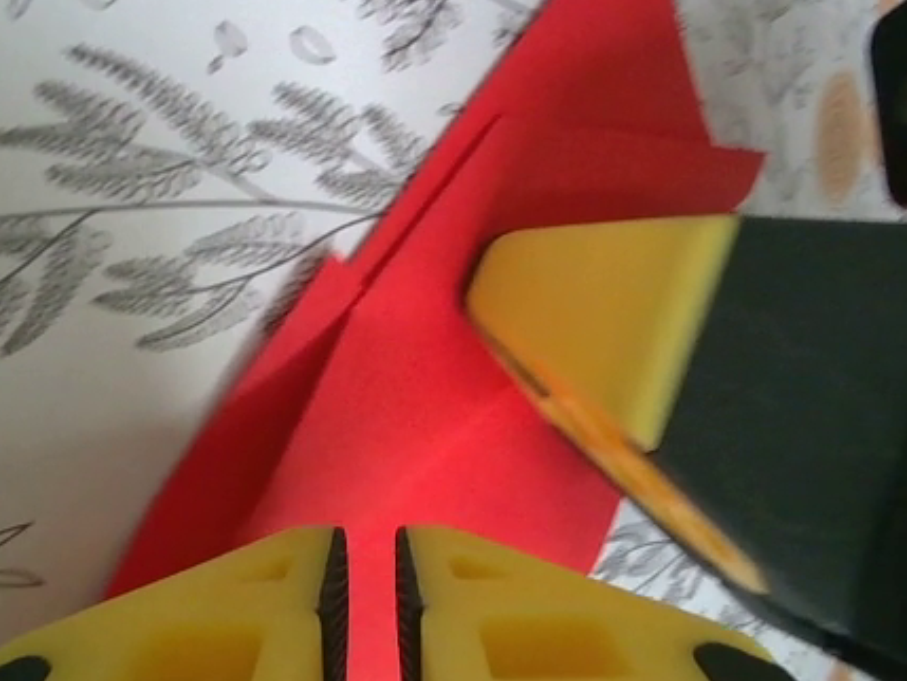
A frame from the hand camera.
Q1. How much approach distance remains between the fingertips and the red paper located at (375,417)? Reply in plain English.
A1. 3.5 centimetres ahead.

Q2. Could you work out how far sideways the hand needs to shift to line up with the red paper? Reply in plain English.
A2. 0.1 centimetres right, approximately.

